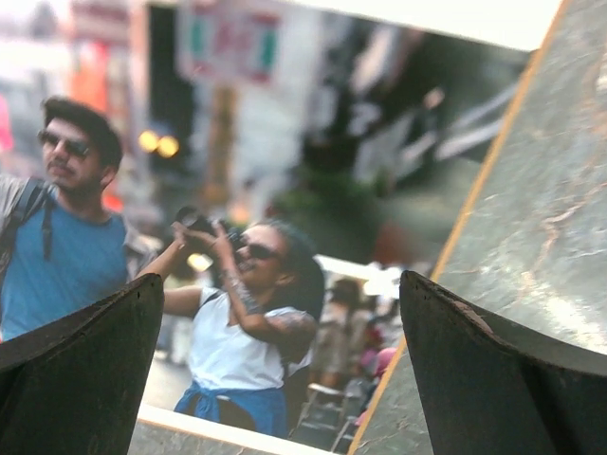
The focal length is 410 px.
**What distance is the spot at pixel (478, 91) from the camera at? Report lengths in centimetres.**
around 15.5 centimetres

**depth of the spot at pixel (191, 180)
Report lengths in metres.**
around 0.187 metres

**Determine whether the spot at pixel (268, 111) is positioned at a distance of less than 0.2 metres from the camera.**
yep

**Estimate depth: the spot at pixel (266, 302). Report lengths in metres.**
around 0.220 metres

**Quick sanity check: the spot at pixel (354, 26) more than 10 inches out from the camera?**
nope

